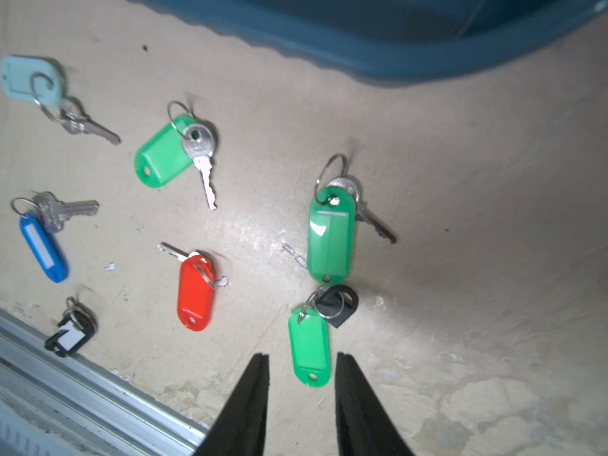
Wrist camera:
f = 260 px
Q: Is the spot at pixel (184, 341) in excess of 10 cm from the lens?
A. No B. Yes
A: B
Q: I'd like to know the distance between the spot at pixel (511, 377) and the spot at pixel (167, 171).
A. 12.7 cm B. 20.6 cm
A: B
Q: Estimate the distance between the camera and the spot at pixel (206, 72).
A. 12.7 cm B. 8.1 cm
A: A
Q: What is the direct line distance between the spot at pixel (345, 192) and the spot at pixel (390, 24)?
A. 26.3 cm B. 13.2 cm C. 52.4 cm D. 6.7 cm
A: D
